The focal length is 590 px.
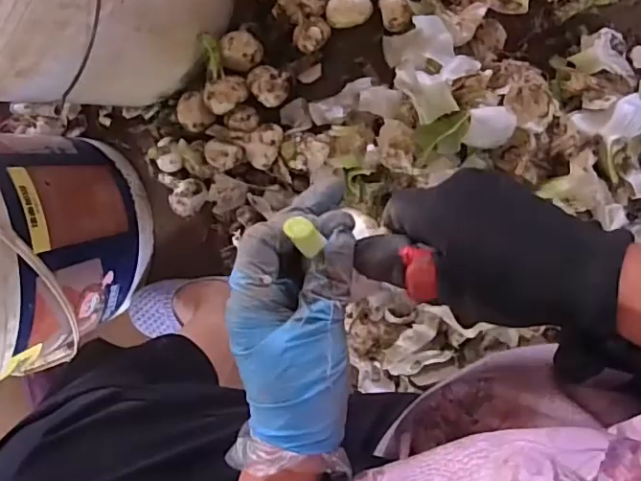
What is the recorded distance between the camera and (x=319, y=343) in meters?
0.268

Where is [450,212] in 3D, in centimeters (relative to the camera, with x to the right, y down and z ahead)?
(5.8, -1.3, 26.0)

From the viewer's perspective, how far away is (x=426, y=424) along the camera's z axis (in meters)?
0.317

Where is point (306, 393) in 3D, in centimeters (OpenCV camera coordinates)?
(-0.7, 7.1, 26.9)

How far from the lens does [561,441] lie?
0.232 metres

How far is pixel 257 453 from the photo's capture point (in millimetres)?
282

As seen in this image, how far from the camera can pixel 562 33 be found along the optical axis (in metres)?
0.573

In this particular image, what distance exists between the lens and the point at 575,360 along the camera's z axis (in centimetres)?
28.7

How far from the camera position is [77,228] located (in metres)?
0.616

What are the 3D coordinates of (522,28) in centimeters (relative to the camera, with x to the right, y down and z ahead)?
(21.5, -23.9, 59.4)

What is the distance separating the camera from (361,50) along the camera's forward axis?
2.177 ft

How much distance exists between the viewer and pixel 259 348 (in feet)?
0.889
